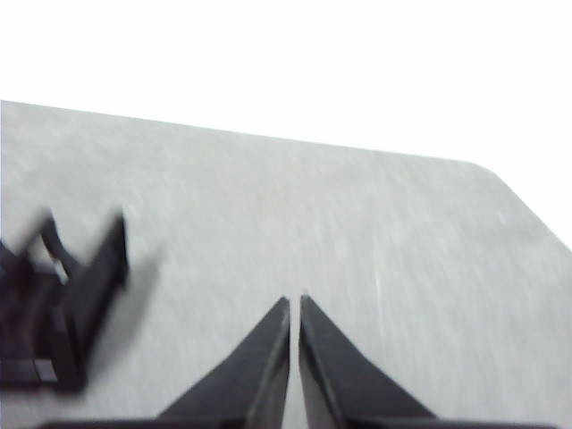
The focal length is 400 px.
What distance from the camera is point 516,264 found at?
1.564 feet

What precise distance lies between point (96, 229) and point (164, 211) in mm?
73

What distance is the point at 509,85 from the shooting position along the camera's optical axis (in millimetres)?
655

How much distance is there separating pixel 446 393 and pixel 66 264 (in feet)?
1.04

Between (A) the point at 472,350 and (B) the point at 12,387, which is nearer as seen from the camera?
(B) the point at 12,387

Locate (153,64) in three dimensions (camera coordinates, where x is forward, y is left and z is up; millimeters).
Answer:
(637, 220, 234)

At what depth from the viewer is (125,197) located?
468mm

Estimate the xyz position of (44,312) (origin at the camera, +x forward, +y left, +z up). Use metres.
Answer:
(0.287, 0.176, -0.070)

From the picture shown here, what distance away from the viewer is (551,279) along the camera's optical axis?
0.47 m

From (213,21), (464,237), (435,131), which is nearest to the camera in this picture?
(464,237)

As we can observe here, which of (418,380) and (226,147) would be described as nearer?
(418,380)

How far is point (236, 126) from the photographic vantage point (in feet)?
2.26

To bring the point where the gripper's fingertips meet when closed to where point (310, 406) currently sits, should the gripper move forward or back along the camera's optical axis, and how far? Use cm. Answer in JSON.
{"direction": "back", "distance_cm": 1.9}

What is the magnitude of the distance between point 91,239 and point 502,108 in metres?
0.65

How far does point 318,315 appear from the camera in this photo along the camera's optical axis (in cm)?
10.7

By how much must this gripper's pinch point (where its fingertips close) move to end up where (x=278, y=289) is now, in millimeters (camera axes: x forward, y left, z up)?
(258, 15, -42)

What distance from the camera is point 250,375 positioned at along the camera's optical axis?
0.257 ft

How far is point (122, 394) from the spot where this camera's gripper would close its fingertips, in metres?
0.21

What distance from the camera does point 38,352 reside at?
0.26 metres

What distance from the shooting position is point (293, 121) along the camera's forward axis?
2.251 ft

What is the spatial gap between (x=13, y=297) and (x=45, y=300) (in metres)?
0.02

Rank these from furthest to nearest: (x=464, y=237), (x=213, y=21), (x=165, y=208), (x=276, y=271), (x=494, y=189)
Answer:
(x=494, y=189), (x=213, y=21), (x=464, y=237), (x=165, y=208), (x=276, y=271)

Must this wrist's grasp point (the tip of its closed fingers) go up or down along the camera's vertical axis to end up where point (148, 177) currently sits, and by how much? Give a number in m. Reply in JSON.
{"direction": "up", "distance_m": 0.076}

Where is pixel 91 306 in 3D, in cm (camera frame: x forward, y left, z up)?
(27.0, 13.4, -6.2)

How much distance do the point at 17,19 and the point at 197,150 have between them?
334mm

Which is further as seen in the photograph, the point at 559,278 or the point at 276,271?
the point at 559,278

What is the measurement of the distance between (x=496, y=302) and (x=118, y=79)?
622 millimetres
